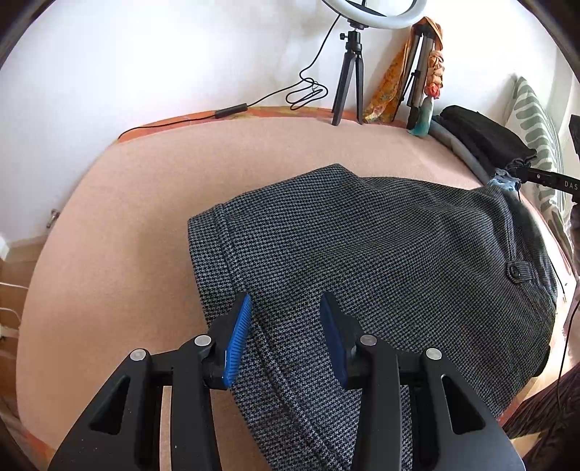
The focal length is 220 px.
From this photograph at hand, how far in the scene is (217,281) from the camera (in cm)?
12.9

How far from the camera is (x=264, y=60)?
33.9cm

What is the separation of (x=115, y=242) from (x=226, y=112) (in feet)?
1.053

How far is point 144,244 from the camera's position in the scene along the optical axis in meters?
0.173

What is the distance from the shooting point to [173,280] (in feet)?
0.502

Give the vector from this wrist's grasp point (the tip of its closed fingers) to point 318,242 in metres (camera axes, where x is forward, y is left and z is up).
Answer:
(0.023, -0.023, 0.034)

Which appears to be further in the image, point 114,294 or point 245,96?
point 245,96

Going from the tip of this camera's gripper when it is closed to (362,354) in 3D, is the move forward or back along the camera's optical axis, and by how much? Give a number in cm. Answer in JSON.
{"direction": "back", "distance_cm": 6.3}

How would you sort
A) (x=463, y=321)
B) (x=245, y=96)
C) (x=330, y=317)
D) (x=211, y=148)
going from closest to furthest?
1. (x=330, y=317)
2. (x=463, y=321)
3. (x=211, y=148)
4. (x=245, y=96)

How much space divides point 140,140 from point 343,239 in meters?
0.390

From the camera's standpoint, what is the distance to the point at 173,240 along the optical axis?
17.9cm

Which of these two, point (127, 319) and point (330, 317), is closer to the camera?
point (330, 317)

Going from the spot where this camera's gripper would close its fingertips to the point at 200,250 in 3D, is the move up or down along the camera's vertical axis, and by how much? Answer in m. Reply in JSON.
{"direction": "up", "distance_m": 0.029}

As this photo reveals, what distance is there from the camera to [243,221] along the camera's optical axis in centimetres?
15.3

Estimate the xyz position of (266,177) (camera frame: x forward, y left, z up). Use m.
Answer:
(0.242, 0.022, 0.071)

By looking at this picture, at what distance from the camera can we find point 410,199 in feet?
0.592

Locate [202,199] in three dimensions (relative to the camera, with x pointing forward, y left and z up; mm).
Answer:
(214, 85, 42)

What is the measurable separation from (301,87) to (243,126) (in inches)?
7.22

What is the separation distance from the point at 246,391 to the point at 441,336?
5.09 inches

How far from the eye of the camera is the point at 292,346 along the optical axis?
11.1 cm

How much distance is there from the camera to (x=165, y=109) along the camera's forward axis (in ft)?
1.215

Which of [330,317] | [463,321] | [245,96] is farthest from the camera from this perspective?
[245,96]

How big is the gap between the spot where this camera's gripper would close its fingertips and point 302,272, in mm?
20

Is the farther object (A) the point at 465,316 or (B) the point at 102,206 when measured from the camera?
(B) the point at 102,206

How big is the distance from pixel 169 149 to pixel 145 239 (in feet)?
0.591

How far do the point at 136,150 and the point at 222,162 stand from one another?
7.08 inches

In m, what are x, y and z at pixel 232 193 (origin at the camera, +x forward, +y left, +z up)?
(0.221, 0.055, 0.049)
